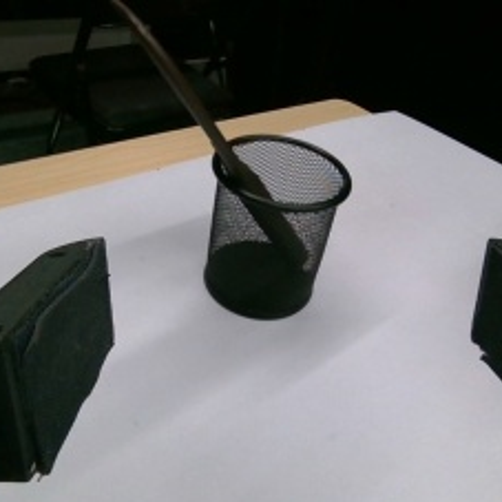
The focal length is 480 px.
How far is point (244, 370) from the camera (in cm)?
30.5
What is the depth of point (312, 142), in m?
0.57
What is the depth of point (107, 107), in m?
1.05
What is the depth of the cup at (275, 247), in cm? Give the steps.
Actual size: about 12.6 cm
Opposite edges: (270, 316), (284, 138)
Apparent size = sqrt((284 - 270)^2 + (316 - 138)^2) = 179 px
Depth = focal length * actual size / apparent size = 480 * 12.6 / 179 = 33.8 cm
